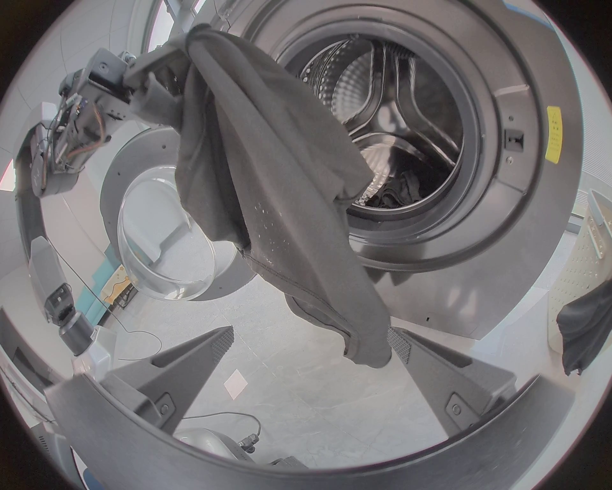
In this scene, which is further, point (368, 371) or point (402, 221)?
point (368, 371)

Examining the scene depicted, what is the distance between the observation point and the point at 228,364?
0.488 metres

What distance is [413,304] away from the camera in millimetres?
316

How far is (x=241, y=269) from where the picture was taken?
399mm

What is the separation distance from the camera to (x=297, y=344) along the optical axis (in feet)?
1.505

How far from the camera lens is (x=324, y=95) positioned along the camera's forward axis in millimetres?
371

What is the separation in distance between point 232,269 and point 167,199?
220mm

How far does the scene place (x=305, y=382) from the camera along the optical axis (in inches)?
14.81

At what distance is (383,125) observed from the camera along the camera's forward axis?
0.350m

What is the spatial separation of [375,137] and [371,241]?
1.048 feet

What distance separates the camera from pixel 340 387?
1.103 feet

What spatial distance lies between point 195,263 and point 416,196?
51.1 cm

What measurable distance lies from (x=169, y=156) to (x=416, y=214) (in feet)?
1.506

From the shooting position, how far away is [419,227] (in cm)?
20.5

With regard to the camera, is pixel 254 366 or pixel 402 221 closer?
pixel 402 221

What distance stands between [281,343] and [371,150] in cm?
65.5

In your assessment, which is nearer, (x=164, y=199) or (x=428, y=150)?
(x=164, y=199)

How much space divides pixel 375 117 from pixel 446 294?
17.23 inches

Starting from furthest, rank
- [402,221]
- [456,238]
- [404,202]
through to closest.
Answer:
[404,202] > [402,221] > [456,238]

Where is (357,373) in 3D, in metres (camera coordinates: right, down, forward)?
(0.131, 0.328, 0.344)

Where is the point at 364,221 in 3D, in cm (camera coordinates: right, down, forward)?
(11.7, -4.7, 31.8)

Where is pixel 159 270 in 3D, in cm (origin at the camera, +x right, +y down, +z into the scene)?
(-37.5, 6.5, 33.4)

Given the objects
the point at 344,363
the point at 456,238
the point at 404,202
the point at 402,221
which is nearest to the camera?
the point at 456,238
